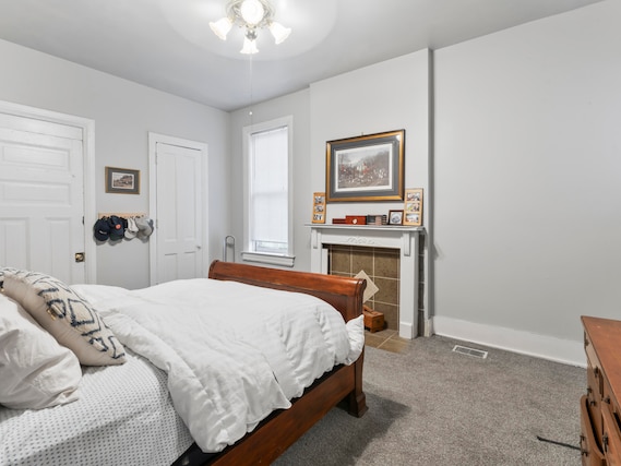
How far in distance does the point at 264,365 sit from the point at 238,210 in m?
3.73

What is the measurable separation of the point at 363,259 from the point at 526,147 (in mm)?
1718

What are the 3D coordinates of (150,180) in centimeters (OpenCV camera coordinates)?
(-192, -63, 388)

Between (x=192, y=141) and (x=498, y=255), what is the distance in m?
3.76

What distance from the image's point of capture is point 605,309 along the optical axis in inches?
100

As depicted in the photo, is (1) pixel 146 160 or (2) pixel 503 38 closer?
(2) pixel 503 38

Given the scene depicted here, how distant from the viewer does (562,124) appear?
2656 mm

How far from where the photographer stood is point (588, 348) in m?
1.33

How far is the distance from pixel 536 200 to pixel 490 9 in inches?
59.4

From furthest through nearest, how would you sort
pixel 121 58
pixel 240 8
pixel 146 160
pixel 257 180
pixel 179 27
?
pixel 257 180, pixel 146 160, pixel 121 58, pixel 179 27, pixel 240 8

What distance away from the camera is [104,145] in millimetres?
3464

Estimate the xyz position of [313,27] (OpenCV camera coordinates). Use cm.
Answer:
(2, -166, 268)

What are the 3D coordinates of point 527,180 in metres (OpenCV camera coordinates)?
(1.77, -0.43, 2.80)

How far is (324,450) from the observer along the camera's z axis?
1638 millimetres

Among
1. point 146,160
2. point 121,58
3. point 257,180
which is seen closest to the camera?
point 121,58

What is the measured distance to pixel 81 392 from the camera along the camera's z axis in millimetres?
949

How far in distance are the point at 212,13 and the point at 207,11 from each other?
0.04m

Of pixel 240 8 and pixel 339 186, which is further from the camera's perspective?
pixel 339 186

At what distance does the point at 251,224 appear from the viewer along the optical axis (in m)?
4.66

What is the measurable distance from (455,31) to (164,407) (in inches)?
132

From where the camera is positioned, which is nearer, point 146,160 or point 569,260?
point 569,260

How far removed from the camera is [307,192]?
4041 millimetres

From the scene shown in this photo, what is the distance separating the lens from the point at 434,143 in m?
3.21
